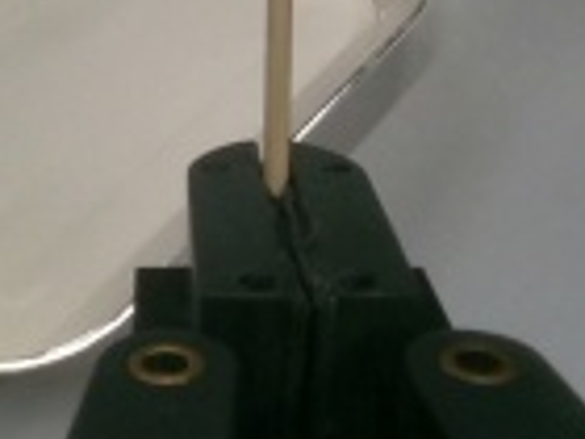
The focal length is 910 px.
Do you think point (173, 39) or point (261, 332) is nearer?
point (261, 332)

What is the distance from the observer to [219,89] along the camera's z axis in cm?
19.9

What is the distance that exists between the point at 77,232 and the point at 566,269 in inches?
3.89

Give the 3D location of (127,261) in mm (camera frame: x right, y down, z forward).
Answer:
(-32, 8, 173)

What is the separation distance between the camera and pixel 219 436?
65 mm

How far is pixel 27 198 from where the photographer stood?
0.176 metres

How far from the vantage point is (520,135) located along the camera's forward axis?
0.210 meters

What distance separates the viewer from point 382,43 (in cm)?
19.5

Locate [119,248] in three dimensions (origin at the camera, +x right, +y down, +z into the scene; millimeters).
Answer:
(-34, 6, 174)

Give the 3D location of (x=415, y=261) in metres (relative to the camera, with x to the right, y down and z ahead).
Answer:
(0.024, 0.008, 0.187)

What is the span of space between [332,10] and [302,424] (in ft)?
0.498

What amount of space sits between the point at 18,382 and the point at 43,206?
0.036 m

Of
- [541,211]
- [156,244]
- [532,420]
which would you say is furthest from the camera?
[541,211]

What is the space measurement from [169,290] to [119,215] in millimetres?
95

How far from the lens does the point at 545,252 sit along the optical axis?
194mm

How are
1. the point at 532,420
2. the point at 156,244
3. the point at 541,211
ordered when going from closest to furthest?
the point at 532,420 → the point at 156,244 → the point at 541,211

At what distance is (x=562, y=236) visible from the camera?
0.647ft

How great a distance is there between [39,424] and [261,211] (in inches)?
3.18

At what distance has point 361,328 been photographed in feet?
0.264

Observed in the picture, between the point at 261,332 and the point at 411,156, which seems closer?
the point at 261,332

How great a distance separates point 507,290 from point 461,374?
11.8 centimetres

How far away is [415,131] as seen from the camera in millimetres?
205

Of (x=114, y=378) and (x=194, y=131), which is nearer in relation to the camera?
(x=114, y=378)
